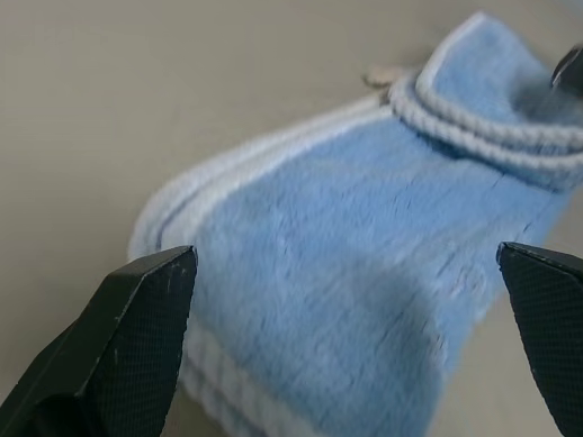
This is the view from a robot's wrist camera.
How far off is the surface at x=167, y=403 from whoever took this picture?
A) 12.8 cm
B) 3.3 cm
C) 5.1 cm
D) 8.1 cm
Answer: D) 8.1 cm
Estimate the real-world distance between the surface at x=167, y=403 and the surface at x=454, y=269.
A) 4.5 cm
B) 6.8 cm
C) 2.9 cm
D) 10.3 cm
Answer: D) 10.3 cm
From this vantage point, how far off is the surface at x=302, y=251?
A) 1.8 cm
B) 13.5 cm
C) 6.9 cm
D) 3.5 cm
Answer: B) 13.5 cm
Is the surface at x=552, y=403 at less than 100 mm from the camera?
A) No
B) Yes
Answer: B) Yes
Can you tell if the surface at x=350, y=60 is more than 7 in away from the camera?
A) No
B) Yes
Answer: B) Yes
